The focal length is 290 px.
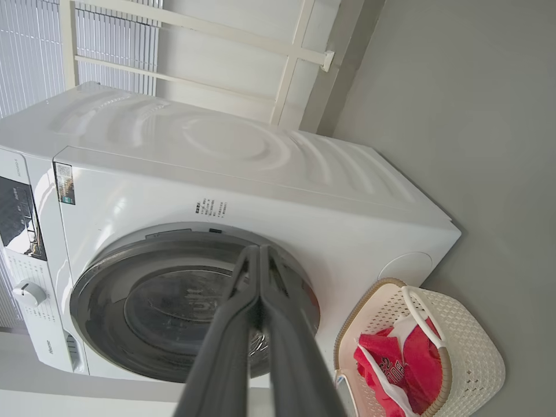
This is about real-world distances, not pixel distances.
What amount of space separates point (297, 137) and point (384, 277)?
0.451 meters

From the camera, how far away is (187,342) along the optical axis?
66.2 centimetres

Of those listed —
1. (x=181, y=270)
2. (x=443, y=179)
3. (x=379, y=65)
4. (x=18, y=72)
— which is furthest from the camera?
(x=18, y=72)

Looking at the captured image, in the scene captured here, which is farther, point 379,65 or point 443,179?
point 379,65

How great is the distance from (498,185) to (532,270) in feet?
0.522

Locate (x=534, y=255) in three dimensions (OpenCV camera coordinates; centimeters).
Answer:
(39.5, 7.3, 46.2)

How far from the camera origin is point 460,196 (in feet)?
2.028

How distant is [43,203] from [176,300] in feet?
1.053

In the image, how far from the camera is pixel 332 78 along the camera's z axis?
47.29 inches

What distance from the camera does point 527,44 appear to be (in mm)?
535

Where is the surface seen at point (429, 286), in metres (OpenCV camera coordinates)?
(0.328, 0.171, 0.641)

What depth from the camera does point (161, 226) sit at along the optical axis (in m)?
0.449

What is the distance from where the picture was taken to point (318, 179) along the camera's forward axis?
0.573 m

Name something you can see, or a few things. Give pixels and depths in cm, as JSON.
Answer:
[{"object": "door", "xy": [100, 289], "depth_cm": 45.5}, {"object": "basket", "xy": [476, 348], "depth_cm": 41.3}]

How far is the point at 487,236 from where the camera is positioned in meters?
0.545

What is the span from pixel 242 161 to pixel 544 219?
497mm

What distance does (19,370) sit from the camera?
1.679 m

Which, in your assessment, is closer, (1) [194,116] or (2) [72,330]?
(2) [72,330]
